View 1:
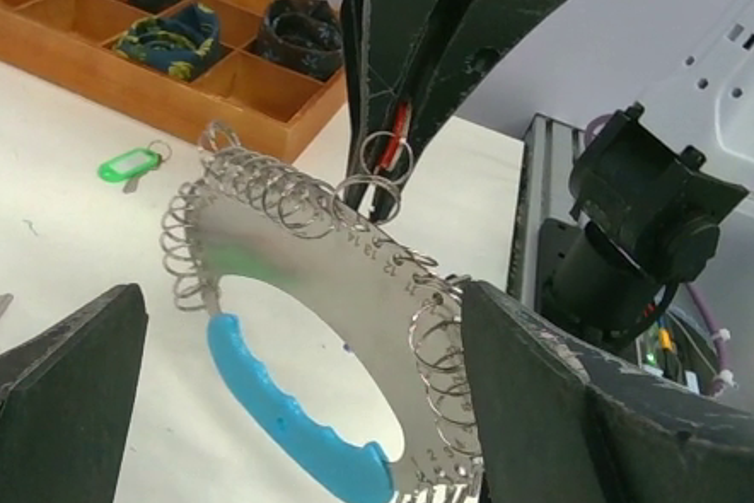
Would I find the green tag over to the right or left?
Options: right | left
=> left
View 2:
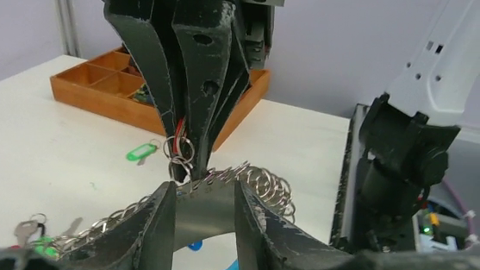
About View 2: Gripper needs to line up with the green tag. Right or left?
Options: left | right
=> left
